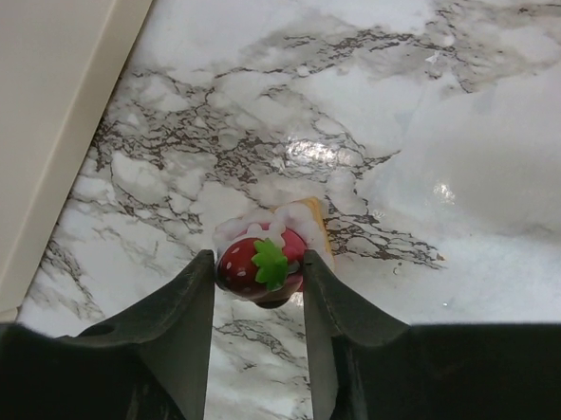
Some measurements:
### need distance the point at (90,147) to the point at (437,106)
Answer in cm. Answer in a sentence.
The segment joining the point at (90,147) and the point at (437,106) has a length of 19.0 centimetres.

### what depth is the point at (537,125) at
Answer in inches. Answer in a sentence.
The point at (537,125) has a depth from the camera of 6.3 inches.

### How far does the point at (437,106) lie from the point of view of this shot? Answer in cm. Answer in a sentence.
From where the picture was taken, the point at (437,106) is about 17.0 centimetres away.

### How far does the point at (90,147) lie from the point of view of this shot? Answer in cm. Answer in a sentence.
From the lens, the point at (90,147) is about 21.8 centimetres away.

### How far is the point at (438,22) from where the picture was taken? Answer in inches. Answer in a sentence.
The camera is separated from the point at (438,22) by 6.5 inches.

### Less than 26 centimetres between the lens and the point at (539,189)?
yes

